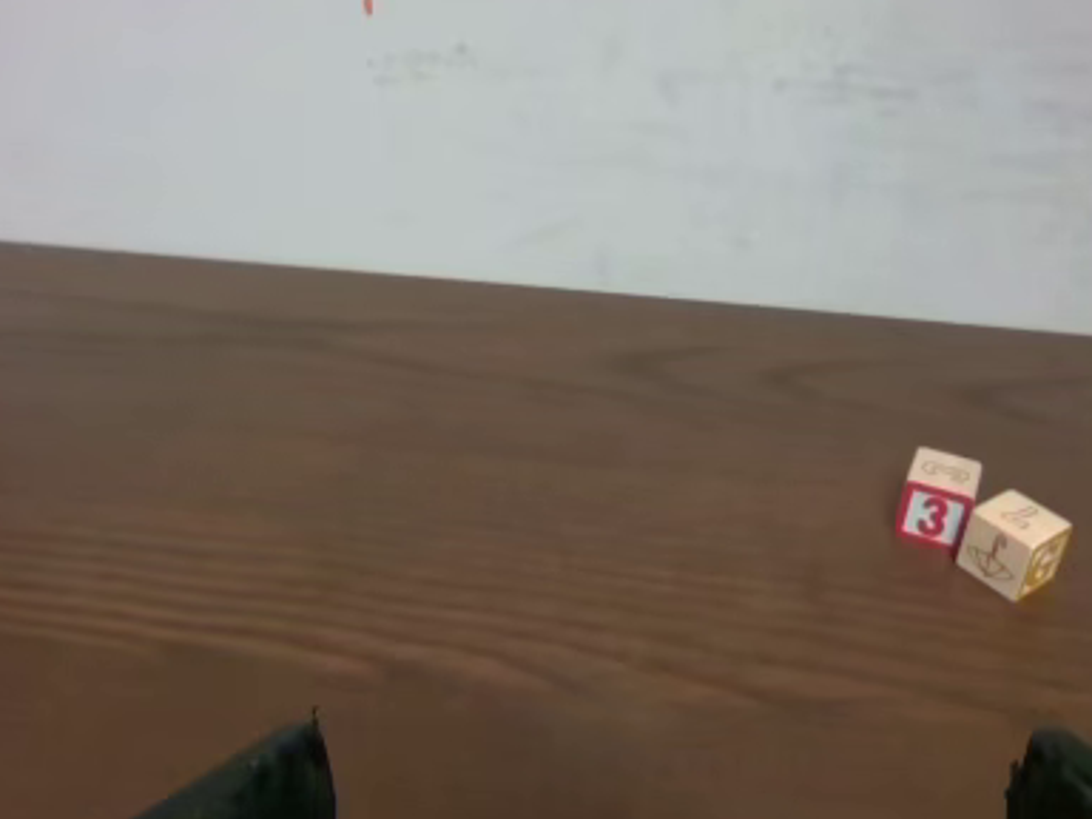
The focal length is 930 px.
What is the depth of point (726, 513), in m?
0.416
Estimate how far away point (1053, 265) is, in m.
0.583
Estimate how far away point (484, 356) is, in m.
0.524
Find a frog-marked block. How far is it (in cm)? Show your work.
Location: (942, 476)
Edge pixels: (926, 540), (950, 456)
Apparent span = sqrt((950 - 926)**2 + (540 - 456)**2) = 87 px
Physical span ~ 3.8 cm
Distance = focal length * physical span / apparent span = 930 * 3.8 / 87 = 40.6 cm
